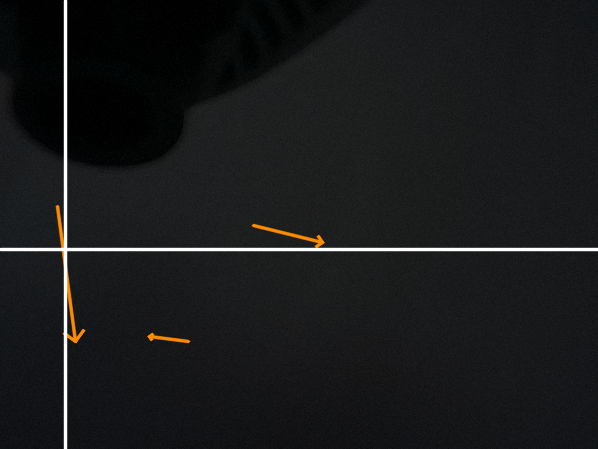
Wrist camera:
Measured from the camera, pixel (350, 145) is 6.5 in away.
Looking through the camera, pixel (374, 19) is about 5.9 in away.
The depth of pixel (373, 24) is 5.9 in.
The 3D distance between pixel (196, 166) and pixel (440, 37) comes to 4.1 in.
